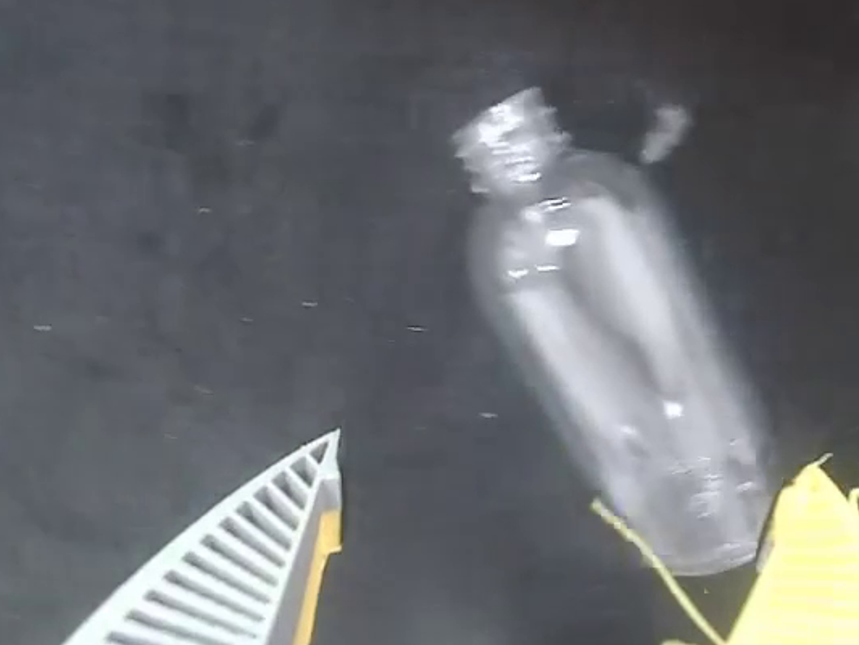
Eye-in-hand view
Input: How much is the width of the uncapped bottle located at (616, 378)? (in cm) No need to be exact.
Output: 5
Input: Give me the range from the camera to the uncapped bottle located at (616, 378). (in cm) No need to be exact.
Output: 19
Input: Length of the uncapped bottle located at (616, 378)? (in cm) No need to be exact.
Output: 14
